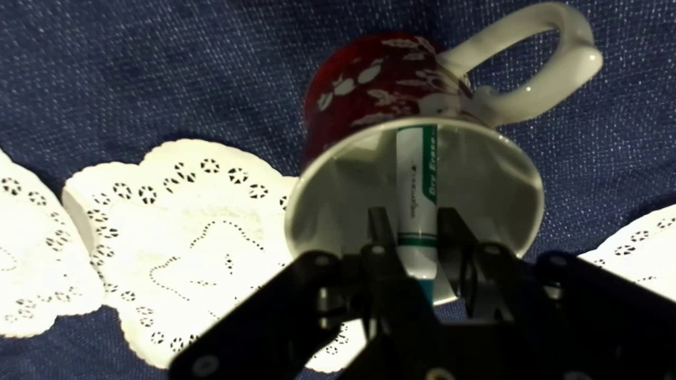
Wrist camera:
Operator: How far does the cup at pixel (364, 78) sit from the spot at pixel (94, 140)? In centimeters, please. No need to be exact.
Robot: 17 cm.
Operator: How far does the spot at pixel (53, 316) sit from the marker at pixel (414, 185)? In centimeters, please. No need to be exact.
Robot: 33 cm.
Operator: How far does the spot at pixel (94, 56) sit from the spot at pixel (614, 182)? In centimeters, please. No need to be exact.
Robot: 30 cm.
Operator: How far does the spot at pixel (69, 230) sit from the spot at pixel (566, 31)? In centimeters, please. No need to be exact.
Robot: 29 cm.
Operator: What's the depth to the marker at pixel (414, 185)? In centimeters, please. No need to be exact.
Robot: 16 cm.
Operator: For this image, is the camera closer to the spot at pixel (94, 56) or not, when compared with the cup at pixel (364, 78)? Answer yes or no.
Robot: No.
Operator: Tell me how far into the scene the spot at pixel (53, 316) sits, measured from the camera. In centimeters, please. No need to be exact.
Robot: 32 cm.
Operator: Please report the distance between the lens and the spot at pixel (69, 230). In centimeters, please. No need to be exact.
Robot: 26 cm.
